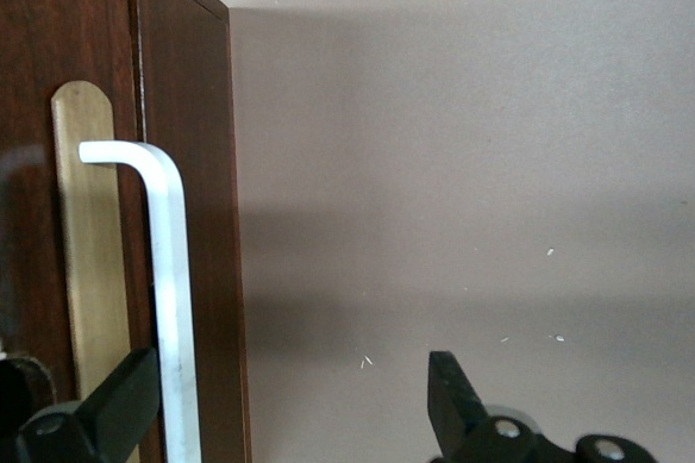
<question>How far away from the viewer does the handle at [173, 292] sit?</question>
<answer>6.1 in</answer>
<question>The brass plate at [86, 268] — how much sideways and how much up or down to line up?</question>
<answer>left: 2.7 in / up: 1.6 in</answer>
<question>Is the handle at [173, 292] on the gripper's right or left side?</question>
<answer>left</answer>
<question>What's the image-vertical offset of the handle at [173, 292] from the gripper's line in the wrist camera?</question>
<answer>up: 1.3 in</answer>
<question>How far into the scene is the brass plate at [86, 268], counting from the camera?</question>
<answer>6.1 in</answer>
